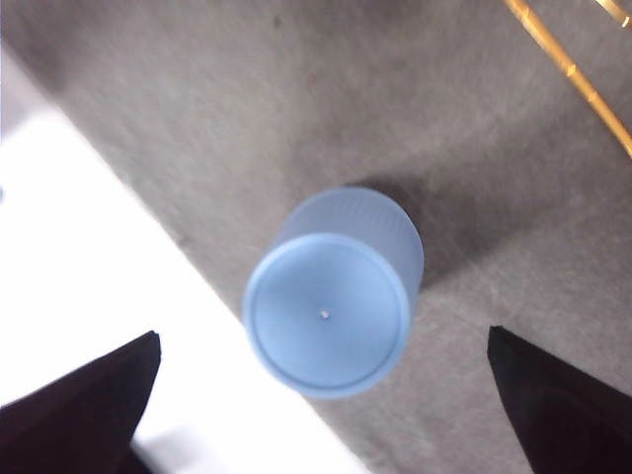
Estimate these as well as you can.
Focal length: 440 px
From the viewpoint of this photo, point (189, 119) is 30.1 centimeters away.
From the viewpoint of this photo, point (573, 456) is 8.7 centimeters away.
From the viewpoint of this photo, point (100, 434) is 9.5 centimeters away.
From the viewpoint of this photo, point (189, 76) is 29.8 centimeters away.
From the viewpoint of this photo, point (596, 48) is 25.8 centimeters away.
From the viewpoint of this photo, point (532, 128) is 26.8 centimeters away.
